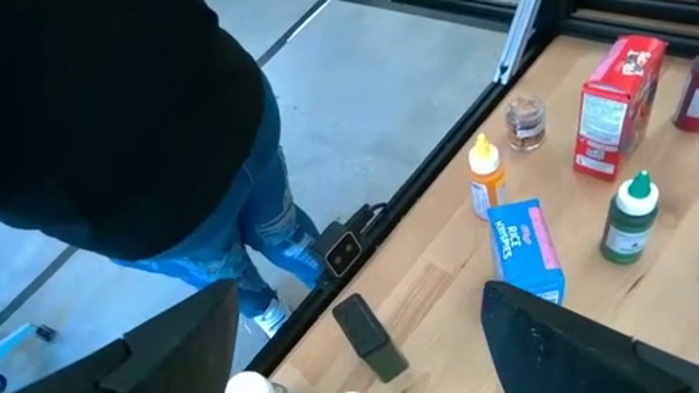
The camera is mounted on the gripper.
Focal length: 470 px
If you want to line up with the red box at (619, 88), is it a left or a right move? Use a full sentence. Measured against the claw, the red box at (619, 88) lies right.
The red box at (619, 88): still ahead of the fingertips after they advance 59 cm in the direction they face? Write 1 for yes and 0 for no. 0
